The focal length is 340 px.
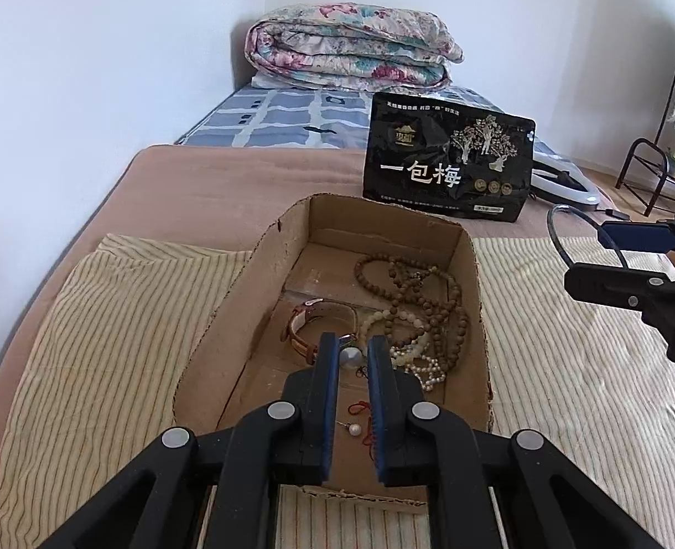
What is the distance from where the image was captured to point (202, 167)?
501mm

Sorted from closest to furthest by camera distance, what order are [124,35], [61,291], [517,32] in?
[61,291] → [124,35] → [517,32]

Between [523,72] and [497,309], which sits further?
[523,72]

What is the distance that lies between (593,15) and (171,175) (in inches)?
84.52

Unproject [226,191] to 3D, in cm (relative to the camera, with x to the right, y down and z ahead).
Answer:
(-15.8, -11.5, 45.4)

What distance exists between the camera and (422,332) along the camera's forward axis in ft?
0.89

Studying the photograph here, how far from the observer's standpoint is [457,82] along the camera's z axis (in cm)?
142.8

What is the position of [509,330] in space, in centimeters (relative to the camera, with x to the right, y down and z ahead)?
(16.5, 5.6, 29.7)

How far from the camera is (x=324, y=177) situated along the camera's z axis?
19.74 inches

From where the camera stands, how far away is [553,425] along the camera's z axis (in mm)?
220

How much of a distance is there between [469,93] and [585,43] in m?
0.90

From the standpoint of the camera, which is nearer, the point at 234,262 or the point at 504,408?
the point at 504,408

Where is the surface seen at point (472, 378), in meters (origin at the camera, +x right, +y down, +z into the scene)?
(0.090, 0.071, 0.209)

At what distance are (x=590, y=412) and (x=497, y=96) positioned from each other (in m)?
1.73

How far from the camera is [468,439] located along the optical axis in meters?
0.07

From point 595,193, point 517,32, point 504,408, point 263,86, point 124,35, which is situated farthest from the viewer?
point 517,32

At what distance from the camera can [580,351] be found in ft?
0.91

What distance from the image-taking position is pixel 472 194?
430 mm

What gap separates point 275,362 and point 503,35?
5.894 feet

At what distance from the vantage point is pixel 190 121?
28.17 inches

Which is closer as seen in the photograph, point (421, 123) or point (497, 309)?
point (497, 309)

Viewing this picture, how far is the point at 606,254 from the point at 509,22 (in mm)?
1499

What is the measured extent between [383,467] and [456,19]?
5.792 ft
